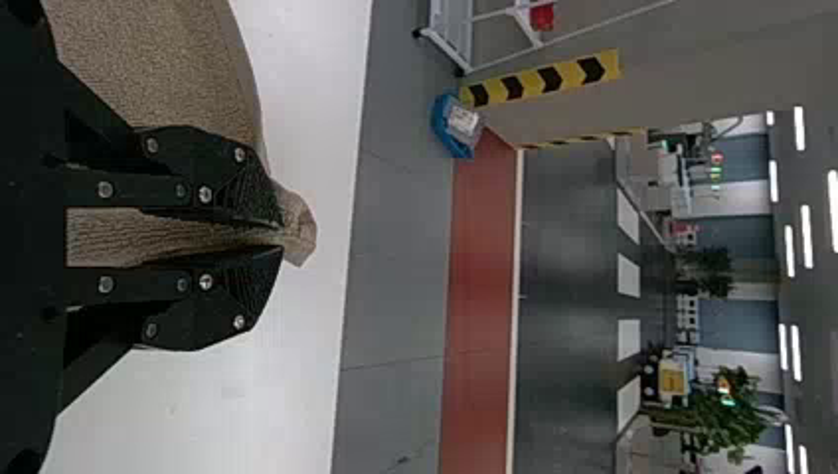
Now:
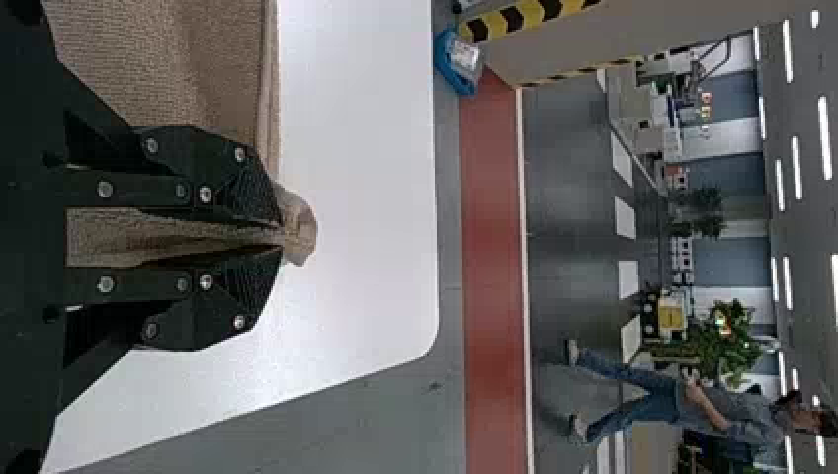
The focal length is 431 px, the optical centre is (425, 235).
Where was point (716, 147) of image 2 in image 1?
[726, 206]
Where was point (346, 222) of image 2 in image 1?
[204, 434]
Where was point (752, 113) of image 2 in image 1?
[762, 176]
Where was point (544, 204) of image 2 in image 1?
[540, 264]
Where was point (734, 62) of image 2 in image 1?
[746, 125]
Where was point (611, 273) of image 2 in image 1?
[610, 333]
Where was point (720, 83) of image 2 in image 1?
[732, 144]
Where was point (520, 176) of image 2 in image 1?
[517, 236]
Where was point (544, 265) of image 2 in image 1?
[537, 325]
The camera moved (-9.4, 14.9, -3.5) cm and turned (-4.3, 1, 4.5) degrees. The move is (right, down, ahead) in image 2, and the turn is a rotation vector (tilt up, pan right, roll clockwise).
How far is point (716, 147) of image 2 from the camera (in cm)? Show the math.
Match in image 1: (726, 206)
Lens distortion: small
Corrected for the turn = (726, 206) rotated by (4.3, -1, -4.5) degrees = (713, 151)
Disparity in y = 151 − 147 = 4 px, too small to triangulate
Estimated depth ≈ 1216.8 cm
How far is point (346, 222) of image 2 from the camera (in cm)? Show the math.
Match in image 1: (204, 434)
Lens distortion: small
Corrected for the turn = (204, 434) rotated by (4.3, -1, -4.5) degrees = (217, 414)
Disparity in y = 414 − 222 = 192 px
Pixels from centre = 414 − 235 = 179 px
Depth = (focal length × move down − pixels from centre × move ahead) ÷ disparity = (431 × 14.9 − 179 × (-3.5)) ÷ 192 = (6421.9 − (-626.5)) ÷ 192 = 7048.4 ÷ 192 = 36.7 cm
